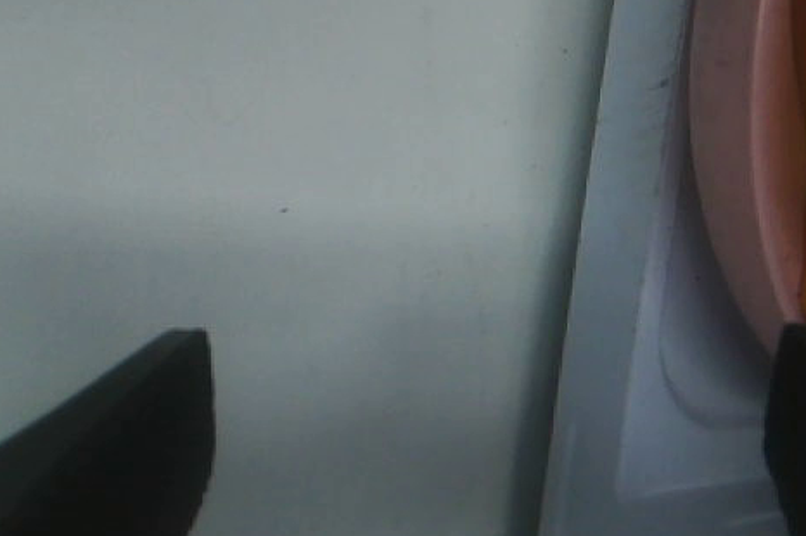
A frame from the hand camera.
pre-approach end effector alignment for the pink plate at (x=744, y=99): right by 6 centimetres, up by 1 centimetre
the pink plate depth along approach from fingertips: 9 centimetres
